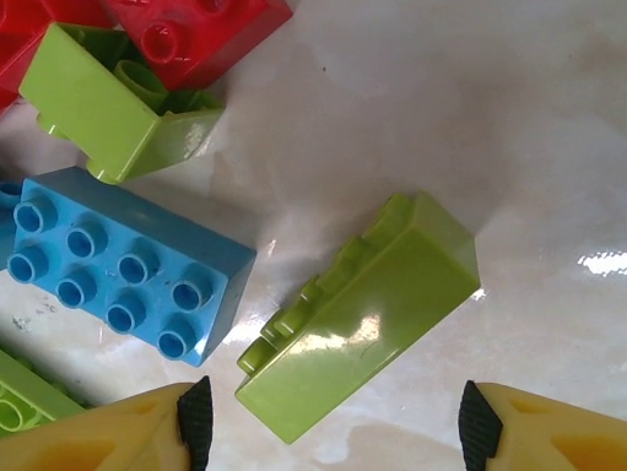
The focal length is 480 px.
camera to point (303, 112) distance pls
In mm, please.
125

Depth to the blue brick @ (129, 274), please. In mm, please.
130

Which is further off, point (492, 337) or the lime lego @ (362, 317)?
point (492, 337)

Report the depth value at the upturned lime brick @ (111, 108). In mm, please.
105

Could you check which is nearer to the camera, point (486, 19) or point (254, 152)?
point (486, 19)

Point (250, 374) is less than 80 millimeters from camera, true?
No

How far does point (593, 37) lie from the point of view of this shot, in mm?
102

